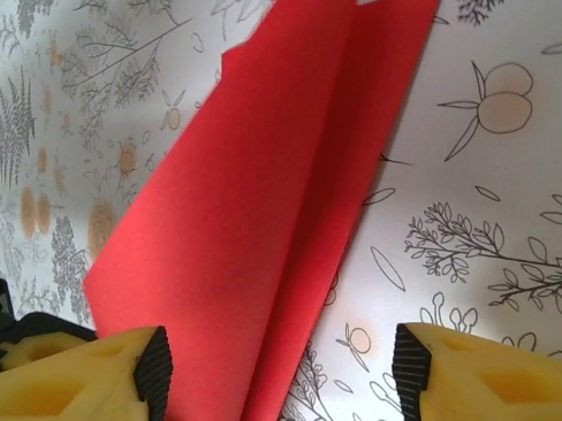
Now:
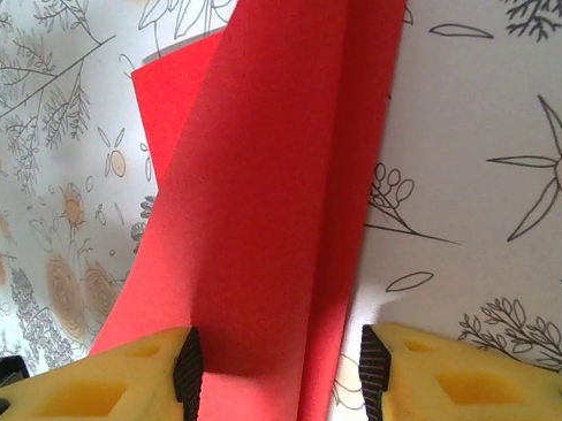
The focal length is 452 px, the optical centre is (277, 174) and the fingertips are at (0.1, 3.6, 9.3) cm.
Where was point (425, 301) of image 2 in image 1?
[387, 210]
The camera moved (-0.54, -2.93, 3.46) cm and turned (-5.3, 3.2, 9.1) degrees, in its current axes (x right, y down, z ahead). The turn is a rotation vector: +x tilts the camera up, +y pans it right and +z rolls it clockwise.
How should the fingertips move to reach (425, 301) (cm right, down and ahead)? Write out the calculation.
Match in image 1: (387, 210)
Lens distortion: small
Corrected for the turn = (387, 210) rotated by (5.3, -3.2, -9.1) degrees = (361, 152)
Disparity in y = 152 − 301 = -149 px
Pixels from centre = 152 − 174 = -22 px
Depth = (focal length × move down − pixels from centre × move ahead) ÷ disparity = (452 × (-2.93) − (-22) × 3.46) ÷ (-149) = (-1324.36 − (-76.12)) ÷ (-149) = -1248.24 ÷ (-149) = 8.4 cm
Right of the camera = (x − centre x) × depth ÷ focal length = (425 − 277) × 8.4 ÷ 452 = 2.8 cm
Down from the camera = (y − centre y) × depth ÷ focal length = (301 − 174) × 8.4 ÷ 452 = 2.4 cm
Offset = (right, down, depth) − fingertips = (2.8, 2.4, 8.4) − (0.1, 3.6, 9.3) = (2.7, -1.2, -0.9) cm
Would the fingertips close on that exact spot? maybe
